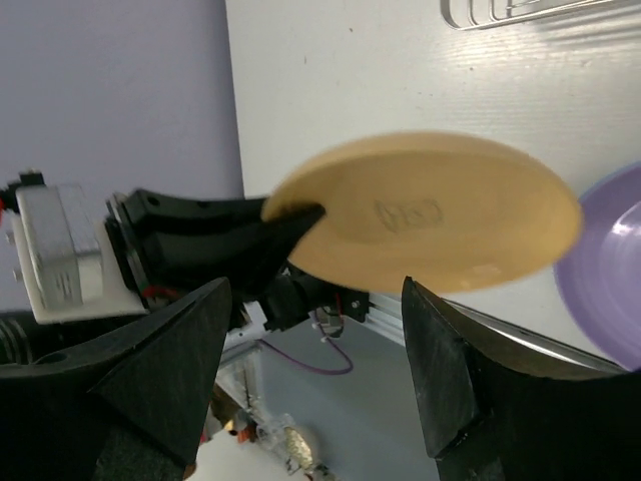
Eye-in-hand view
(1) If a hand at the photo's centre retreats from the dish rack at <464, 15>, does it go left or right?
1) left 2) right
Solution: 1
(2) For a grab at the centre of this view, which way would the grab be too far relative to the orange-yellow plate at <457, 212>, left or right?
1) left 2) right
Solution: 1
